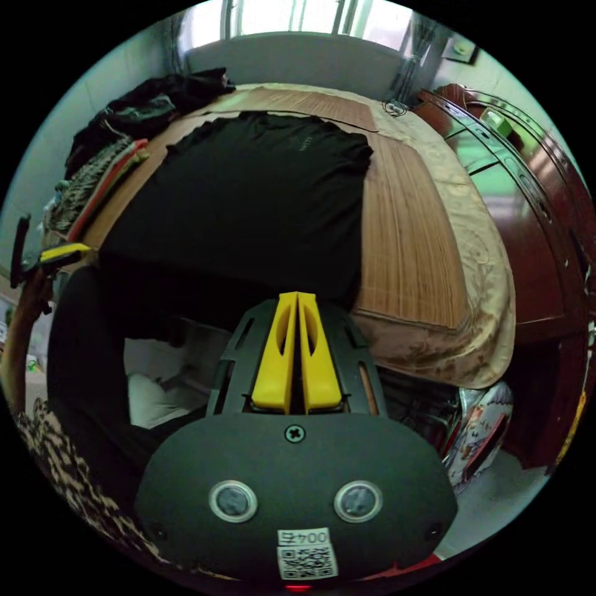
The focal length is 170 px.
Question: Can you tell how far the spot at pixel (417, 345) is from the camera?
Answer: Estimated at 34 cm.

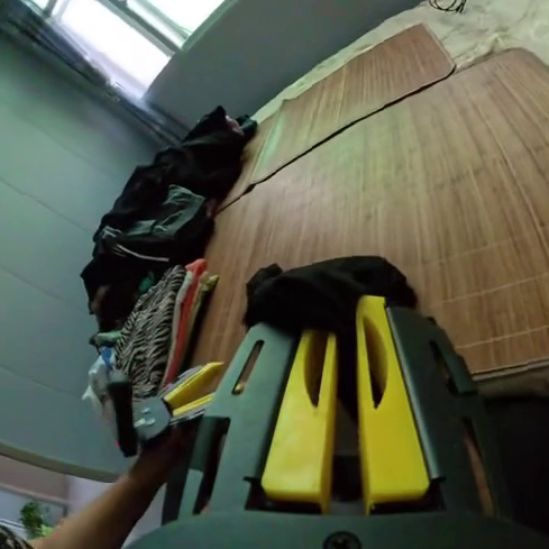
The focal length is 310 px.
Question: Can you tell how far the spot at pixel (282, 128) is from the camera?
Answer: Estimated at 156 cm.

